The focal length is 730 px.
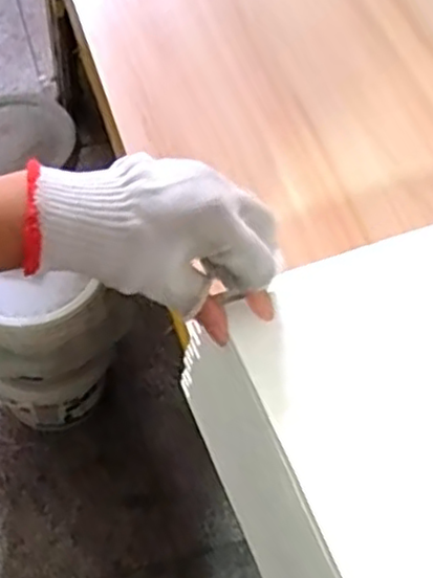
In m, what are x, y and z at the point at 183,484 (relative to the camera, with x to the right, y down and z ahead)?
(-0.062, 0.374, 1.364)

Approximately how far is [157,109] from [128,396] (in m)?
0.790

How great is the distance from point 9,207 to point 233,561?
1.097m

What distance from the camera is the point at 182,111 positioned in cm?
75.4

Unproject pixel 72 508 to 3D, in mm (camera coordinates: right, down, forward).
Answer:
(-270, 415, 1318)

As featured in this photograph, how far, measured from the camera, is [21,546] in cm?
126.7

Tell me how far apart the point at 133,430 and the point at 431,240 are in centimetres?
101.6

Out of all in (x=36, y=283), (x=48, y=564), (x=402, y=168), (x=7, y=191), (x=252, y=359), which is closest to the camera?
(x=7, y=191)

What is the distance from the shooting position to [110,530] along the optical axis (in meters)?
1.310

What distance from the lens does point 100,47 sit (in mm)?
783

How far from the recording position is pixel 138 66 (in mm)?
776

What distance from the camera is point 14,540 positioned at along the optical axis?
1270mm

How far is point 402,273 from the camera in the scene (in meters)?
0.469

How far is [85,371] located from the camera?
1187mm

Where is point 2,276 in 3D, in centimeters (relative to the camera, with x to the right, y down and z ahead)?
(-31.6, -1.8, 104.7)

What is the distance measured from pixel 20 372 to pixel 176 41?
57.5 centimetres

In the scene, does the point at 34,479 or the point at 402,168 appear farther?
the point at 34,479

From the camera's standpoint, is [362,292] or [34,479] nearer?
[362,292]

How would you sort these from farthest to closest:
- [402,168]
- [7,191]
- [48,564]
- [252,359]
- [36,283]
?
[48,564] → [36,283] → [402,168] → [252,359] → [7,191]

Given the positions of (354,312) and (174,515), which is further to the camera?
(174,515)

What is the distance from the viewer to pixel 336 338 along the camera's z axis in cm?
44.6

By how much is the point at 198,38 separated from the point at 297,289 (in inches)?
17.20

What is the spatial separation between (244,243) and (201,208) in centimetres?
3.0
